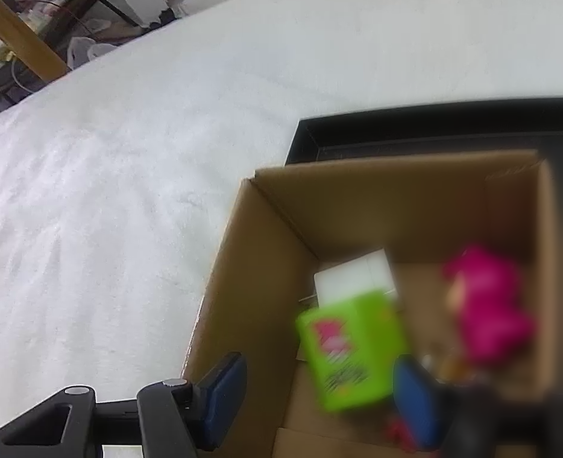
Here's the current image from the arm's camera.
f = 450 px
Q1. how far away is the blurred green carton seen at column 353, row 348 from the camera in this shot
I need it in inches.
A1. 8.3 inches

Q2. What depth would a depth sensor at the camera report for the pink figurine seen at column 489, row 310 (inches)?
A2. 7.9 inches

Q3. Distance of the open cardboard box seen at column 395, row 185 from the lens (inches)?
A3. 8.4 inches

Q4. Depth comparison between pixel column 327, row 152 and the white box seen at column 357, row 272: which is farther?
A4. Pixel column 327, row 152

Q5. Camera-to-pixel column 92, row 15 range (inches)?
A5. 57.3 inches

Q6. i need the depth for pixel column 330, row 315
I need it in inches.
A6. 8.7 inches

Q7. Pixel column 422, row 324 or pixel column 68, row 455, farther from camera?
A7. Pixel column 422, row 324

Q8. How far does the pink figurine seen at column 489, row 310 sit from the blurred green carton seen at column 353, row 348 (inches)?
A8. 2.7 inches

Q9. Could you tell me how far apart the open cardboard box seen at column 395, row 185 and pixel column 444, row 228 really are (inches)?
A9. 1.6 inches

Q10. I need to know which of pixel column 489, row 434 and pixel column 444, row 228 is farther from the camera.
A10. Pixel column 444, row 228

